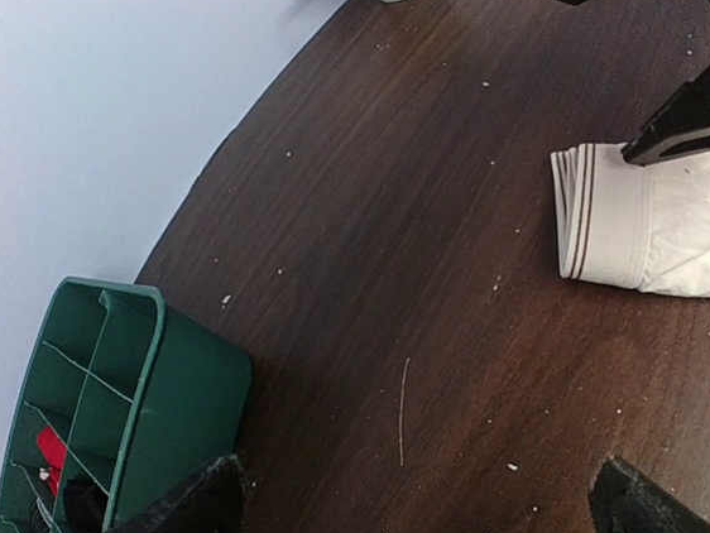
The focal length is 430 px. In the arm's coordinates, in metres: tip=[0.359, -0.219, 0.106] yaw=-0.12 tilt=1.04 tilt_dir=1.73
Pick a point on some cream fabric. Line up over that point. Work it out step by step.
Cream fabric: pixel (708, 224)
Where the gripper would land: (508, 491)
Error right in the image: about 0.110 m
Error up in the image: about 0.097 m
Image right, in the arm's axes = (cos(yaw), sin(yaw)) = (cos(-0.12), sin(-0.12)) = (0.993, -0.120)
Image up, in the arm's axes = (-sin(yaw), cos(yaw)) = (0.120, 0.993)
Move = error right * image right + error up * image up = 0.110 * (0.993, -0.120) + 0.097 * (0.120, 0.993) = (0.121, 0.083) m
New position = tip + move = (0.359, -0.219) + (0.121, 0.083) = (0.480, -0.136) m
Distance to move = sqrt(0.121^2 + 0.083^2) = 0.147 m
Lined up before moving (within 0.02 m)? 0.147 >= 0.02, so no
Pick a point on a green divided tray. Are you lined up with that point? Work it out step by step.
Green divided tray: pixel (143, 390)
Where the gripper would land: (508, 491)
Error right in the image: about -0.153 m
Error up in the image: about 0.036 m
Image right, in the arm's axes = (cos(yaw), sin(yaw)) = (cos(-0.12), sin(-0.12)) = (0.993, -0.120)
Image up, in the arm's axes = (-sin(yaw), cos(yaw)) = (0.120, 0.993)
Move = error right * image right + error up * image up = -0.153 * (0.993, -0.120) + 0.036 * (0.120, 0.993) = (-0.148, 0.054) m
New position = tip + move = (0.359, -0.219) + (-0.148, 0.054) = (0.211, -0.165) m
Distance to move = sqrt((-0.148)^2 + 0.054^2) = 0.158 m
Lined up (within 0.02 m)? 0.158 >= 0.02, so no
